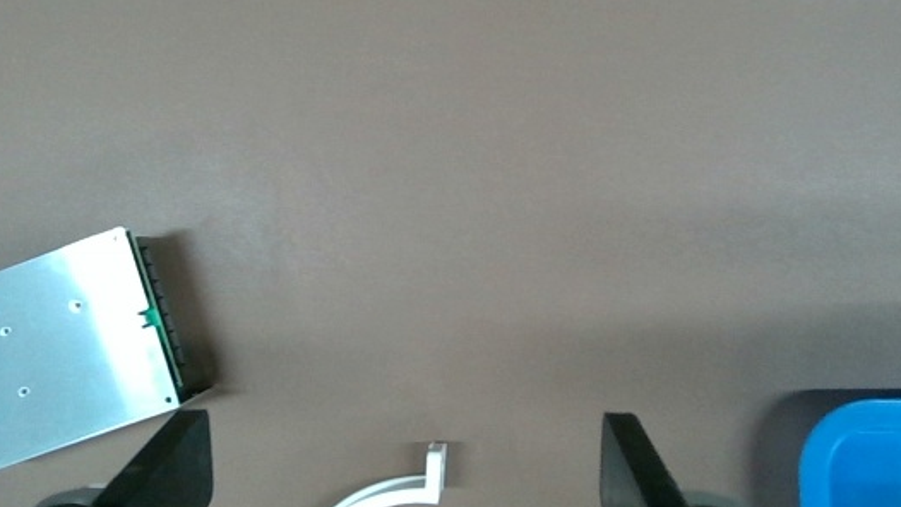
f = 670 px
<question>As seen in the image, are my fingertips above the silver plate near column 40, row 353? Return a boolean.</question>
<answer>false</answer>
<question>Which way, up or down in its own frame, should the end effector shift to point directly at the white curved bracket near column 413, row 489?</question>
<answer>down</answer>
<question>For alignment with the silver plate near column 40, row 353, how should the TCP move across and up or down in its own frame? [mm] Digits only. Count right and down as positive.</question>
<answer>-203, 35</answer>
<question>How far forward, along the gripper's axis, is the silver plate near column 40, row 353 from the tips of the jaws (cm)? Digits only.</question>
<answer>17.7</answer>
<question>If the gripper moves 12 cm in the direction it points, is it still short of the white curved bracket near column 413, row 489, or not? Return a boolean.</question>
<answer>true</answer>
